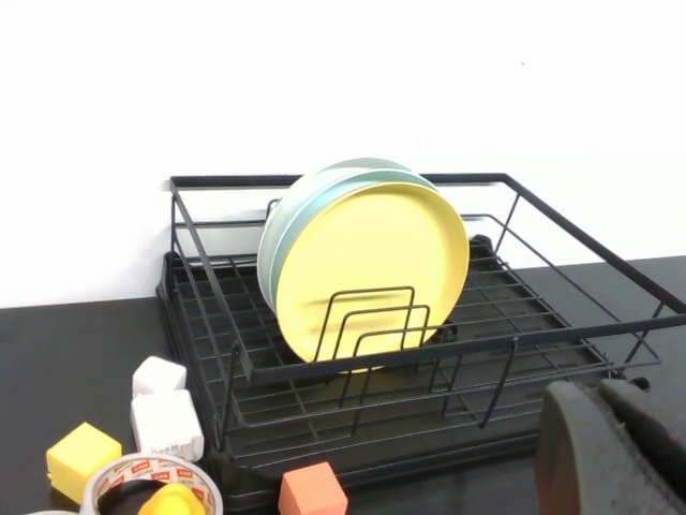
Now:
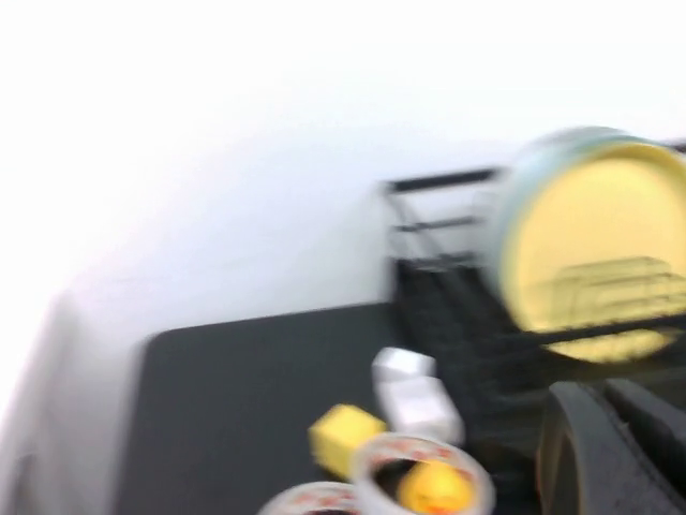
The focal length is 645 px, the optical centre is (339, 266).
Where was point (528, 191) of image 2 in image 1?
[311, 215]
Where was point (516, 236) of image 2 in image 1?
[293, 258]
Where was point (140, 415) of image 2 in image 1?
out of view
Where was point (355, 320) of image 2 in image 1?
[120, 316]
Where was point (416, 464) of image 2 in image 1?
[152, 486]
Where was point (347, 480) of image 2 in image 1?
[77, 503]
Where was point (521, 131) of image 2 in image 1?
[316, 146]
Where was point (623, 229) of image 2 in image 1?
[392, 261]
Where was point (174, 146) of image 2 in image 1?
out of view
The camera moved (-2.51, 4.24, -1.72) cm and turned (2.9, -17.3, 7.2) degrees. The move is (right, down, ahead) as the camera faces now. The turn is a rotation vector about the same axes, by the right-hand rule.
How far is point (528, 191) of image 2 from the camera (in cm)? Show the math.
Same point in image 1: (311, 215)
Lens distortion: small
Corrected for the turn = (311, 215) rotated by (-2.9, 17.3, -7.2) degrees = (505, 238)
Shift in y = 238 - 191 = 47 px
Pixels from centre = 238 - 266 = -28 px
Depth = (focal length · move down - pixels from centre · move ahead) / shift = (645 · 4.24 - (-28) · (-1.72)) / 47 = (2734.8 - 48.16) / 47 = 2686.64 / 47 = 57.2 cm
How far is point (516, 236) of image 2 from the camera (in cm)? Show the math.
Same point in image 1: (293, 258)
Lens distortion: small
Corrected for the turn = (293, 258) rotated by (-2.9, 17.3, -7.2) degrees = (492, 284)
Shift in y = 284 - 236 = 48 px
Pixels from centre = 284 - 266 = 18 px
Depth = (focal length · move down - pixels from centre · move ahead) / shift = (645 · 4.24 - 18 · (-1.72)) / 48 = (2734.8 - (-30.96)) / 48 = 2765.76 / 48 = 57.6 cm
